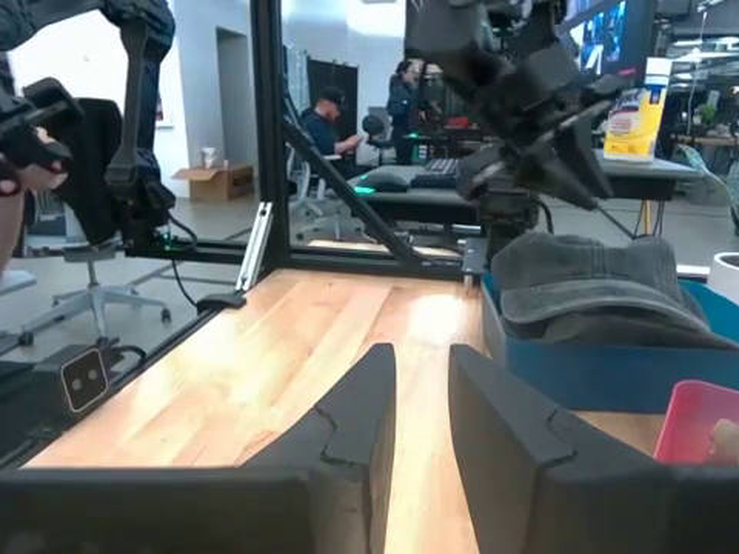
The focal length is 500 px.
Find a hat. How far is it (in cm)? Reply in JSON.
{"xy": [561, 274], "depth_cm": 45.5}
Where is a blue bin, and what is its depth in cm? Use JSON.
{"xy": [595, 377], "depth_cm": 42.4}
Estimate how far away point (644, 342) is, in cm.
41.8
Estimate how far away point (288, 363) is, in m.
0.521
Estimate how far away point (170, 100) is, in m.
4.631
